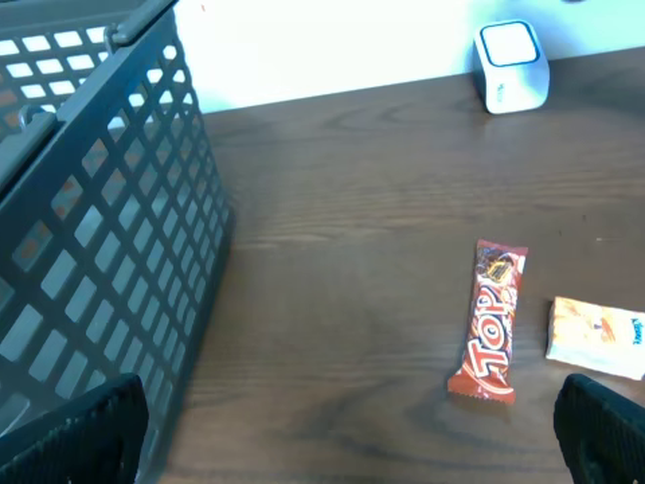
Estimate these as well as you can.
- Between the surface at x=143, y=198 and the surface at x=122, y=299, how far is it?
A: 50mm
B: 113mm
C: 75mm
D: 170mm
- C
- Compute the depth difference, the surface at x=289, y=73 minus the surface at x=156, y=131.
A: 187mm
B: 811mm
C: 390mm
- C
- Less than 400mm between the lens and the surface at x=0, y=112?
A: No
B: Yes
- A
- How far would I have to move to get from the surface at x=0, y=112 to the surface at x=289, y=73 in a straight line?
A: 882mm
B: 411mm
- B
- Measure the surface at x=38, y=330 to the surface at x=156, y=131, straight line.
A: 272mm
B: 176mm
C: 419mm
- B
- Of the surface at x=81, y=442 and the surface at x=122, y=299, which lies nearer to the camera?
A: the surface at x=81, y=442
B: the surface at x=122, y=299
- A
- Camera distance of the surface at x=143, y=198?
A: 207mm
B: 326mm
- B
